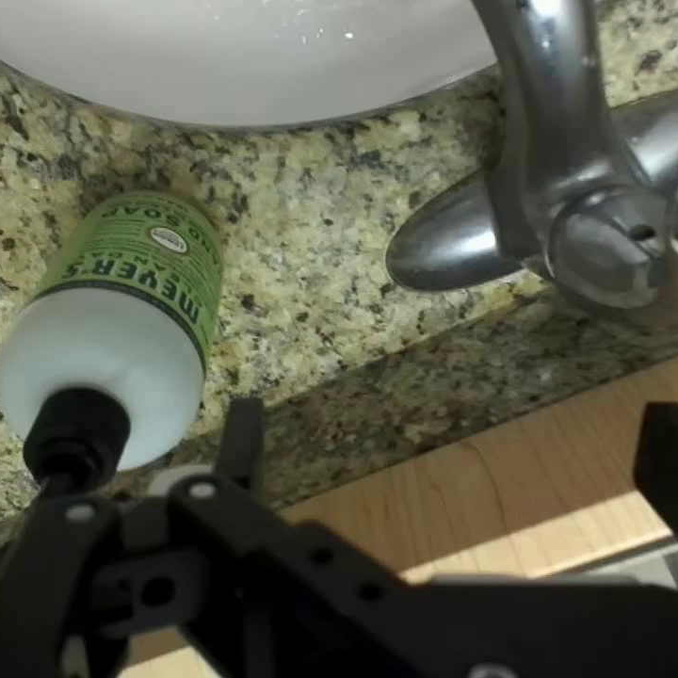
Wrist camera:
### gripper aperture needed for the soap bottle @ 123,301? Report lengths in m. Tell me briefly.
In reality, the soap bottle @ 123,301 is 0.058 meters wide.

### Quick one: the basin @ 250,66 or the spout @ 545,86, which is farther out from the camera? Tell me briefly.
Comparing the spout @ 545,86 with the basin @ 250,66, the object at greater depth is the basin.

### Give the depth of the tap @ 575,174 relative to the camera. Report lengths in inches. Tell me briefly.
In camera coordinates, the tap @ 575,174 has a depth of 9.2 inches.

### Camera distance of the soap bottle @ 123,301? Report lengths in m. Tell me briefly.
In this image, the depth of the soap bottle @ 123,301 is roughly 0.208 meters.

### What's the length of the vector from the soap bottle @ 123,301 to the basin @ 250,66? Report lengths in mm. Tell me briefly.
Measured in 3D, the distance from the soap bottle @ 123,301 to the basin @ 250,66 is 130 millimeters.

